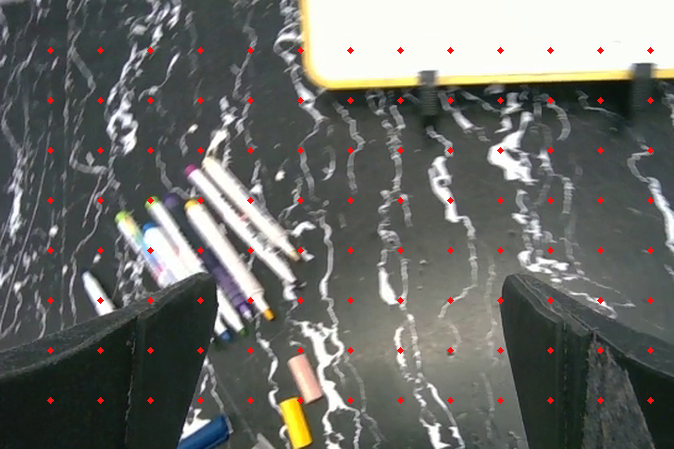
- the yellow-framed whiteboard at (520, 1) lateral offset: right 10.5 centimetres
